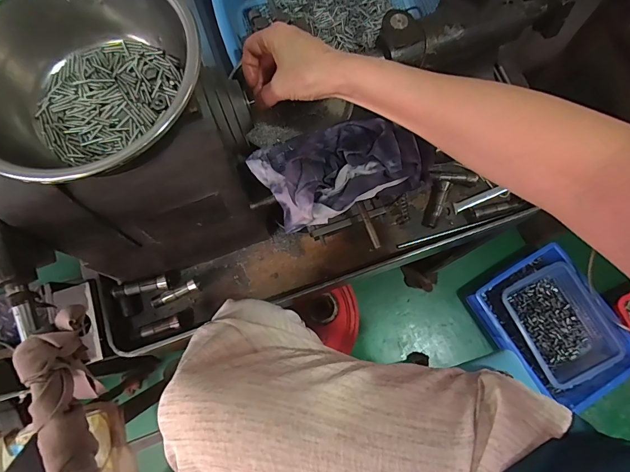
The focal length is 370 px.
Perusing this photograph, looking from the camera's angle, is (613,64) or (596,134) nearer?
(596,134)

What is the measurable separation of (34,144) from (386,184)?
299mm

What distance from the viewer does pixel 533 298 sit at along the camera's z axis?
3.659 ft

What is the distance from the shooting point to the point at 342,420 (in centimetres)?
30.9

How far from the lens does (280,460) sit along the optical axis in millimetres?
297

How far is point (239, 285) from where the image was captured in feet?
1.874

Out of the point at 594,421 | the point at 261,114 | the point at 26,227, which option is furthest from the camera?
the point at 594,421

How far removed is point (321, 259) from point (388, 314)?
0.689m

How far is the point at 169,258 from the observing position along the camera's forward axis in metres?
0.544

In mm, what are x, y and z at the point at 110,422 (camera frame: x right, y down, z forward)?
(-300, 274, 548)

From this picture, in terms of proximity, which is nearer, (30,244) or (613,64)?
(30,244)

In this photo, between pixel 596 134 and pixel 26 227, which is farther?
pixel 26 227

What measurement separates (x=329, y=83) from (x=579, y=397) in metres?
1.204

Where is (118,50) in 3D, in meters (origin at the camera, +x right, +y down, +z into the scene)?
(-0.177, -0.167, 0.337)

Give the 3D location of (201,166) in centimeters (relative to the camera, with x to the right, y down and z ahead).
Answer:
(-11.3, -7.0, 37.2)

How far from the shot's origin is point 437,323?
117.8 centimetres

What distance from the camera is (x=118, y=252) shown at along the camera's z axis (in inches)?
18.14

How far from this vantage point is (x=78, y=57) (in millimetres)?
332

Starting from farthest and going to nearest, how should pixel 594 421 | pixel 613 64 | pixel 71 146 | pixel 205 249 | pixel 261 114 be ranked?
pixel 594 421, pixel 613 64, pixel 205 249, pixel 261 114, pixel 71 146

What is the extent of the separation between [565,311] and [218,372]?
3.765 feet

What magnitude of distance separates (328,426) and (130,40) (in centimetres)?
37.8

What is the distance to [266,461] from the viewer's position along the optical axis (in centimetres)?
29.6

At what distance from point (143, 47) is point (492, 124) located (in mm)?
303
